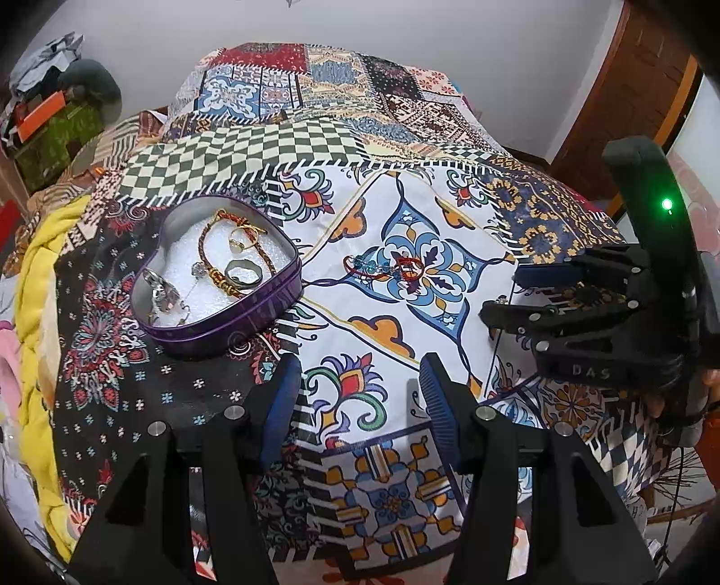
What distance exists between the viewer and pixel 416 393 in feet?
0.47

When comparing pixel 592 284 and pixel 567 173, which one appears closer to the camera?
pixel 592 284

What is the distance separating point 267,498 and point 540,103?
7.539 ft

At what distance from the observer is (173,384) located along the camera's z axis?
0.12 meters

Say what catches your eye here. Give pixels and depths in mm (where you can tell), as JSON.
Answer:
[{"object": "red beaded bracelet", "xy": [387, 266]}, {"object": "bed", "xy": [252, 149], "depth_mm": 218}, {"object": "braided cord bracelet", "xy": [234, 252]}, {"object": "heart-shaped purple tin", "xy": [216, 288], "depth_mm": 136}, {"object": "plain ring", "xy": [243, 272]}]

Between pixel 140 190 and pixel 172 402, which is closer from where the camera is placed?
pixel 172 402

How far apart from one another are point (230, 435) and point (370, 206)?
180 millimetres

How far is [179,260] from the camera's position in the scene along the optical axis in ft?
0.48

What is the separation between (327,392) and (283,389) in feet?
0.15

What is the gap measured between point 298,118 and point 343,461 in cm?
43.1

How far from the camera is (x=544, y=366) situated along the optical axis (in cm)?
11.3

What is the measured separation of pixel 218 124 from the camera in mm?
370

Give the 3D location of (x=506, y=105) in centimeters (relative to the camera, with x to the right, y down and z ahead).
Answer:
(97.9, -124.4, 136.6)

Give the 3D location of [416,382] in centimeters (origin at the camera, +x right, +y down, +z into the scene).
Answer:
(3.1, 5.2, 14.7)

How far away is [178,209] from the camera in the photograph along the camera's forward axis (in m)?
0.15

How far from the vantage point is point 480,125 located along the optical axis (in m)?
0.57

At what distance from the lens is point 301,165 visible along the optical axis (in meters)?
0.20

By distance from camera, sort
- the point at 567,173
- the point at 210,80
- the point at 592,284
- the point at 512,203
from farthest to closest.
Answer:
the point at 567,173
the point at 210,80
the point at 512,203
the point at 592,284
